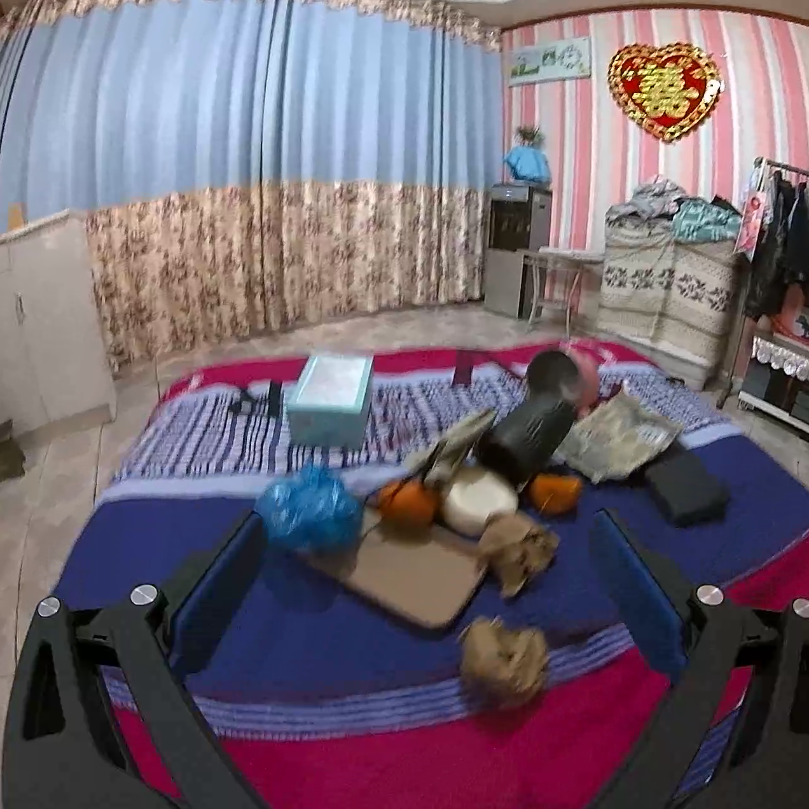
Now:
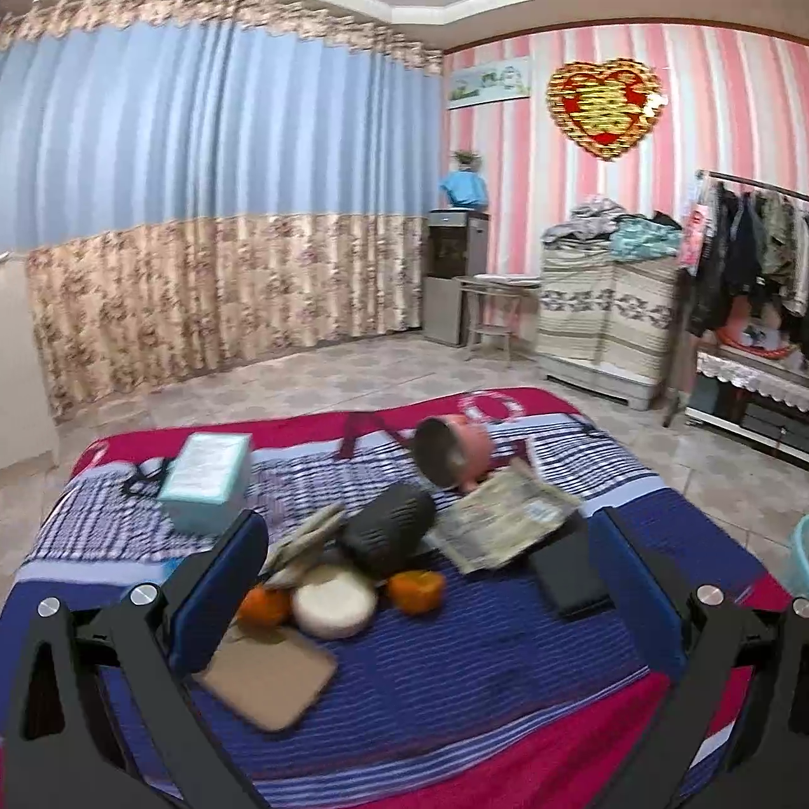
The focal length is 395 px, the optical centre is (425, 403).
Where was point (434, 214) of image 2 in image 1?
[497, 187]
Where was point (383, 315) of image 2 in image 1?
[445, 284]
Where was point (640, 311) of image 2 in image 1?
[699, 292]
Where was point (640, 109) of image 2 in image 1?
[699, 94]
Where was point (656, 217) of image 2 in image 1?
[715, 201]
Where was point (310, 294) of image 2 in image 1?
[374, 260]
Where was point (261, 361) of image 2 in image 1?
[323, 324]
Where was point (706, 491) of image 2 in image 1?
hidden
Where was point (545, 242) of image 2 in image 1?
[608, 220]
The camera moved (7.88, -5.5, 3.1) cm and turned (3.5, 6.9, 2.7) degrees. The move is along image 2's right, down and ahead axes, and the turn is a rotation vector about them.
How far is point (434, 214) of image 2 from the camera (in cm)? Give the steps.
In image 1: (497, 187)
Lens distortion: too large to triangulate
Depth by eye ≈ 270.8 cm
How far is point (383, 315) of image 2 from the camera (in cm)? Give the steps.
In image 1: (445, 284)
Lens distortion: small
Corrected for the turn = (445, 284) rotated by (-3.5, -6.9, -2.7) degrees = (392, 310)
Disparity in x = 392 - 383 = 9 px, too small to triangulate
Depth by eye ≈ 296.0 cm
